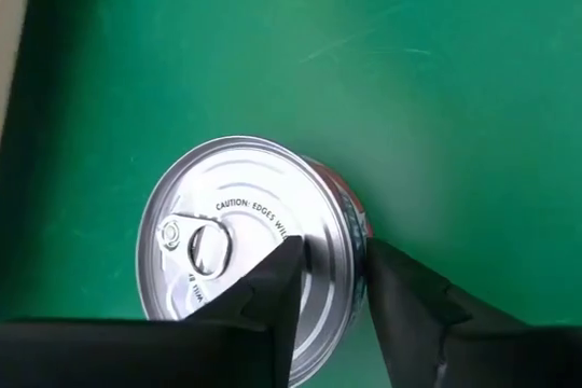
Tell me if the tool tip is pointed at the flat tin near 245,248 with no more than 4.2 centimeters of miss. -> Yes
